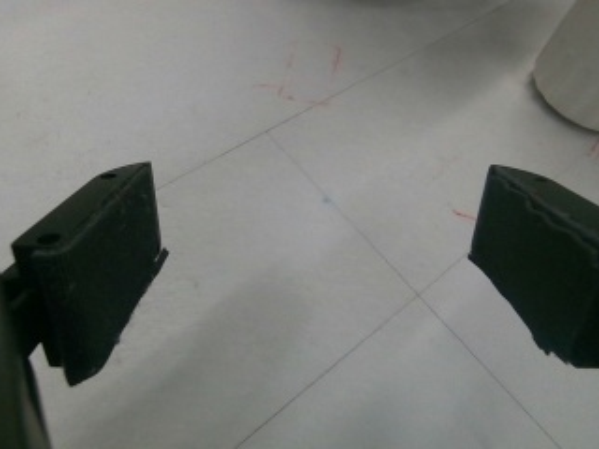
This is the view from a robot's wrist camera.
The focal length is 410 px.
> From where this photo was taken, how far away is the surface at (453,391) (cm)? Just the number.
12.8
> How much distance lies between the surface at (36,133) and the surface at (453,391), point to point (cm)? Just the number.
18.3
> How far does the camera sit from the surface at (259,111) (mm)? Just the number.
180
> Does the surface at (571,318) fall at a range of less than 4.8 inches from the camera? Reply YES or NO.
YES
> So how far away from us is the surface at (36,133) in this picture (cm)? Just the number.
16.1
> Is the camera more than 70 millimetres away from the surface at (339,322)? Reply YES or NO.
YES
